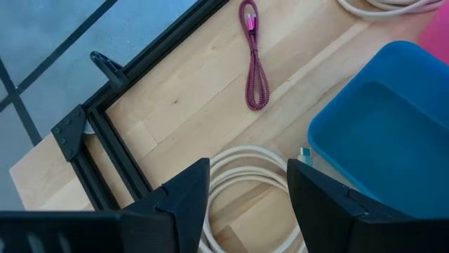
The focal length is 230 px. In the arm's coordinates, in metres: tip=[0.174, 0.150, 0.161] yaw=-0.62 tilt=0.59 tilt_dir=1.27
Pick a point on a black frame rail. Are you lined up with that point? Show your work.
Black frame rail: pixel (123, 76)
Spot straight below the gripper: (265, 173)
Gap right in the picture ≈ -0.192 m
Gap up in the picture ≈ 0.137 m
Picture right, in the arm's axes = (cos(yaw), sin(yaw)) = (cos(-0.62), sin(-0.62)) = (0.814, -0.581)
Picture up, in the arm's axes = (-sin(yaw), cos(yaw)) = (0.581, 0.814)
Move = gap right × picture right + gap up × picture up = -0.192 × (0.814, -0.581) + 0.137 × (0.581, 0.814) = (-0.077, 0.223) m
Target = tip + move = (0.174, 0.150) + (-0.077, 0.223) = (0.097, 0.373) m
Length of the move = √((-0.077)² + 0.223²) = 0.236 m
Lined up (within 0.02 m)? 0.236 ≥ 0.02, so no
